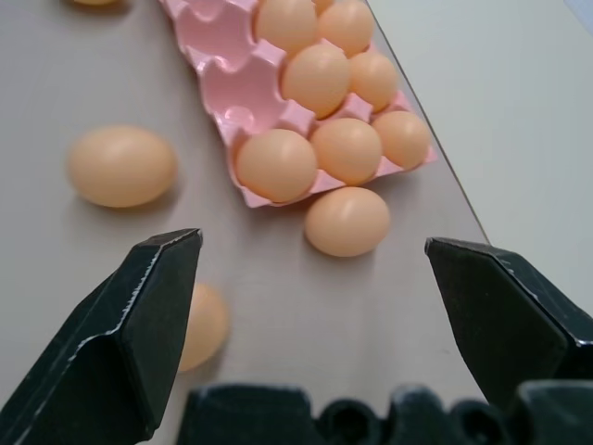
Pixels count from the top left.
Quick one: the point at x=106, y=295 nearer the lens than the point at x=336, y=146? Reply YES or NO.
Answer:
YES.
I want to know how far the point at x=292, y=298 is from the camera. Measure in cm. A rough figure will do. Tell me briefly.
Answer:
19 cm.
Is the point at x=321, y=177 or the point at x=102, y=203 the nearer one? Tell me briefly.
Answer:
The point at x=102, y=203 is closest.
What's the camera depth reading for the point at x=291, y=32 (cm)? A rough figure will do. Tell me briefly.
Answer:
Close to 23 cm.
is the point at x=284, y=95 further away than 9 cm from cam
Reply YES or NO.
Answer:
YES.
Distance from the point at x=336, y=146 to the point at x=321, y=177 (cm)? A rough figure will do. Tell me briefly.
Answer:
Approximately 2 cm.
